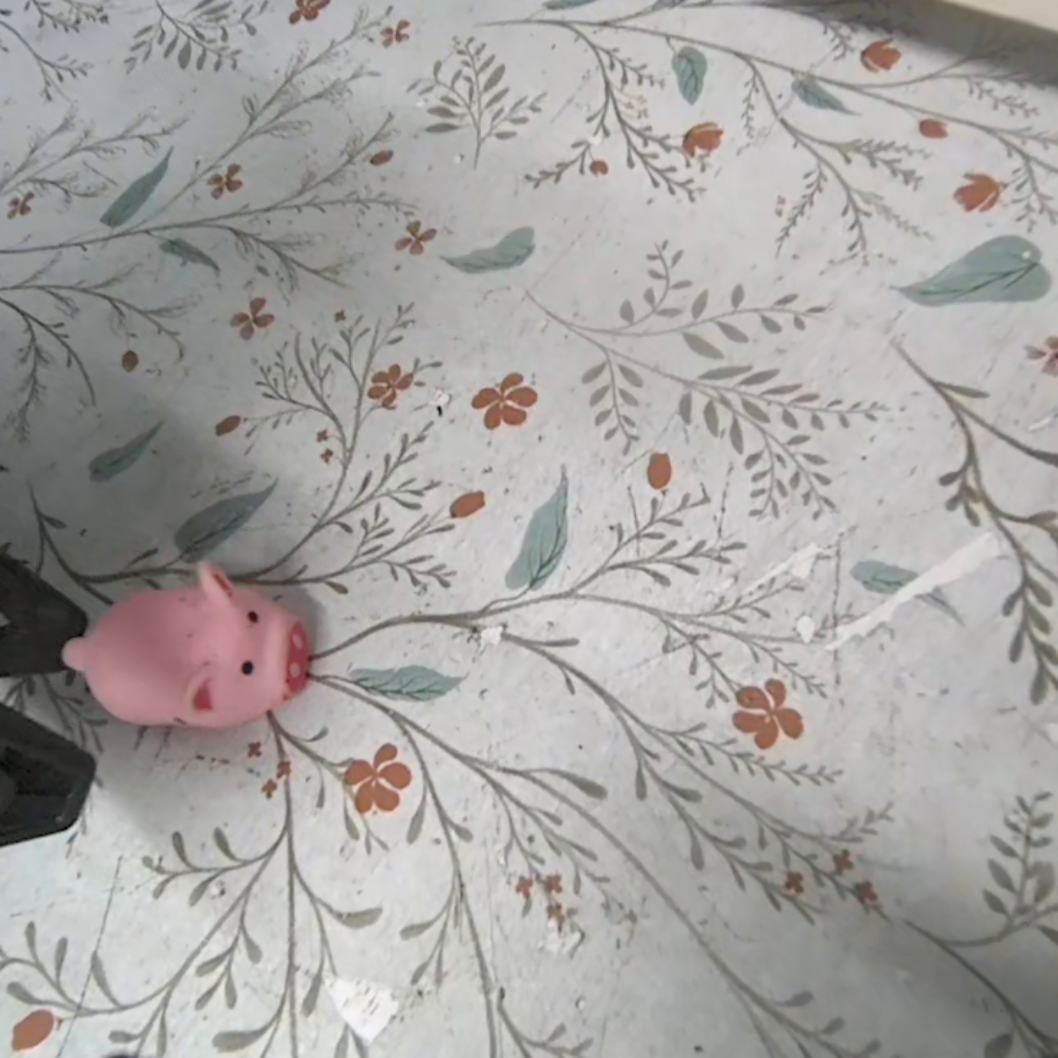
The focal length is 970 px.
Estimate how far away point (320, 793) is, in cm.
22.1
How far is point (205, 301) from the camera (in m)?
0.303
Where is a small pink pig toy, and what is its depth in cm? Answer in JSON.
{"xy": [200, 659], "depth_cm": 21.7}
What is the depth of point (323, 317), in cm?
28.5
